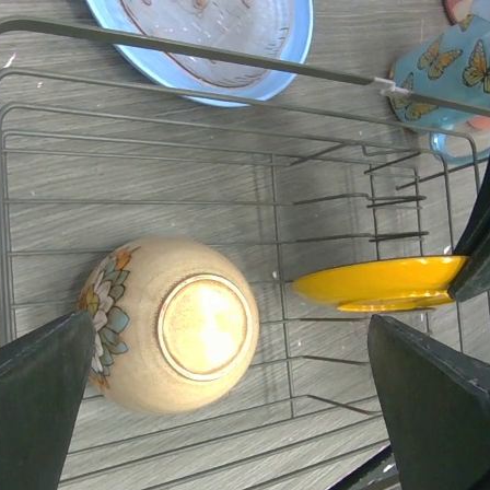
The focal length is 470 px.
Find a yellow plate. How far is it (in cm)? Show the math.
Pixel: (393, 284)
Edge pixels: (300, 293), (451, 280)
Apparent size = √((451 - 300)² + (293 - 280)²) = 152 px
Physical size ≈ 9.3 cm
Depth = focal length × physical size / apparent size = 470 × 9.3 / 152 = 28.8 cm
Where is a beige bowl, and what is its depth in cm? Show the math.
Pixel: (167, 301)
Edge pixels: (155, 237), (185, 410)
Apparent size = √((185 - 155)² + (410 - 237)²) = 176 px
Physical size ≈ 10.1 cm
Depth = focal length × physical size / apparent size = 470 × 10.1 / 176 = 27.0 cm
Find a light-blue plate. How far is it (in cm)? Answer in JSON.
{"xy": [181, 73], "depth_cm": 33.5}
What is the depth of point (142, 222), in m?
0.34
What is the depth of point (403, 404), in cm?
11.8
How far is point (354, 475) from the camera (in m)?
0.42
